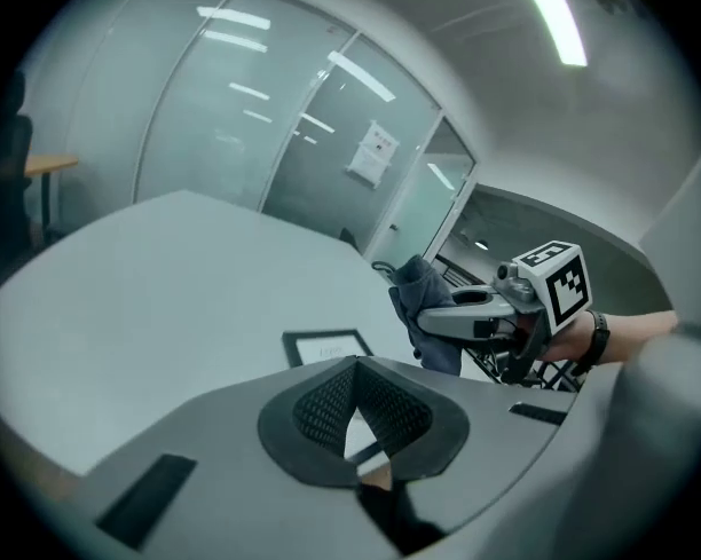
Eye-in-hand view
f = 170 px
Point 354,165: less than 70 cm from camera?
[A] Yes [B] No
B
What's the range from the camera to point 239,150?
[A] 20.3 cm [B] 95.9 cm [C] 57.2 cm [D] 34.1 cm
B
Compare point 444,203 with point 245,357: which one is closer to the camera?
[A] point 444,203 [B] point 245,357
B
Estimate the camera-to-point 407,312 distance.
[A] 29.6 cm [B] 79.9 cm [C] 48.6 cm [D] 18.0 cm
D
